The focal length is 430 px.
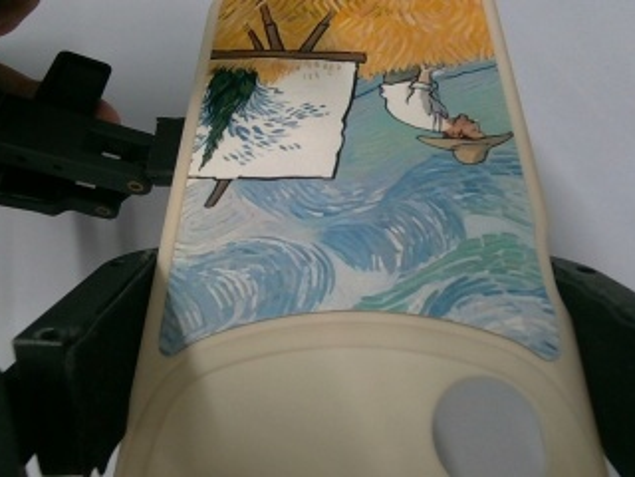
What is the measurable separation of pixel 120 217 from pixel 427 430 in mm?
178

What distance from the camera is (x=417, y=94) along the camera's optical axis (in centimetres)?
9.4

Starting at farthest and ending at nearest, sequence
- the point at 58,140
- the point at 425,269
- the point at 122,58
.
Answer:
the point at 122,58
the point at 58,140
the point at 425,269

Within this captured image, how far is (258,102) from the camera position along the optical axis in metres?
0.094

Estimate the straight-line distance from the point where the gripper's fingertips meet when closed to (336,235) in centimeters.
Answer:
3.3

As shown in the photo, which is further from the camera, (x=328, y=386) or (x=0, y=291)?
(x=0, y=291)

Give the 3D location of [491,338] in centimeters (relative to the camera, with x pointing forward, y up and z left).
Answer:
(7.2, -1.7, -2.9)

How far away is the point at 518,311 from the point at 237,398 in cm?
4.9

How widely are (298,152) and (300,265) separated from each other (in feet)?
0.082

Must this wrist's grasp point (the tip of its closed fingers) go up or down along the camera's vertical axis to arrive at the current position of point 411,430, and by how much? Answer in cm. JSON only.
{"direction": "down", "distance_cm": 2.3}

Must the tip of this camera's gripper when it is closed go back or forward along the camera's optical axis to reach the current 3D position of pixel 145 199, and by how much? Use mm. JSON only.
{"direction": "forward", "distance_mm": 91}

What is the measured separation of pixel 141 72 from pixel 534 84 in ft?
0.674

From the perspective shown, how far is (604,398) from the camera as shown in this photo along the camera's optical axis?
70mm

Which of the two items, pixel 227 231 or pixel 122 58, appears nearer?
pixel 227 231

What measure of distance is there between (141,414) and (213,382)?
0.013 metres

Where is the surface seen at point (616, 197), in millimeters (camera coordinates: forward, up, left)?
(176, 16, -119)

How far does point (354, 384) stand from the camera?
7.0 centimetres

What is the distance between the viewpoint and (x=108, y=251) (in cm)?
19.5

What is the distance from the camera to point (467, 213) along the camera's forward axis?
0.266ft

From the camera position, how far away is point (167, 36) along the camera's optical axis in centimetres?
25.0

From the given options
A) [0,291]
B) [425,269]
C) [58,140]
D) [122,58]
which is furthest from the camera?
[122,58]

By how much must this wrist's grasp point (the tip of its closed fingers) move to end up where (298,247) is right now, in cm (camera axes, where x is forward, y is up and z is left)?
(-3.3, 0.5, 0.7)

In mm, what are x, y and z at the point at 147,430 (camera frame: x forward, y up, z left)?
(69, -31, 28)

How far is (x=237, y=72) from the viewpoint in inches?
3.82

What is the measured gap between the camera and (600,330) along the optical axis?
70 millimetres

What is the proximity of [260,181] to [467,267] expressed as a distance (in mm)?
42
